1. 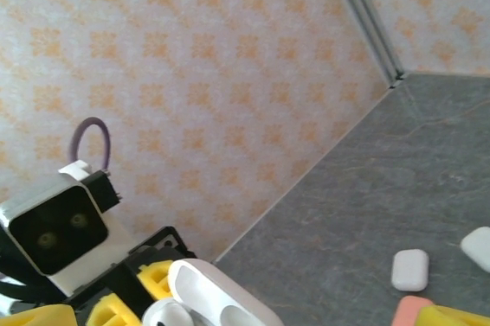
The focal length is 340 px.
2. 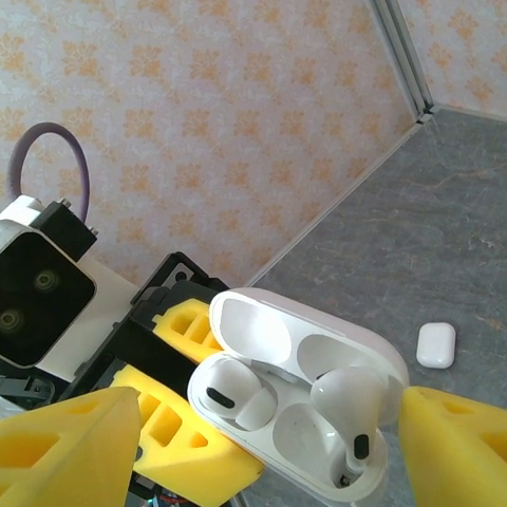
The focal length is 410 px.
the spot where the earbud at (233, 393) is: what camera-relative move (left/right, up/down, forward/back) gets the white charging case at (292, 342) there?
left 0.6 inches, down 0.5 inches and forward 0.0 inches
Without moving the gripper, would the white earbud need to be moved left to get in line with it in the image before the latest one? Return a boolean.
false
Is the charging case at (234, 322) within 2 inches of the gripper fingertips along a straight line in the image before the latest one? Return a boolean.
true
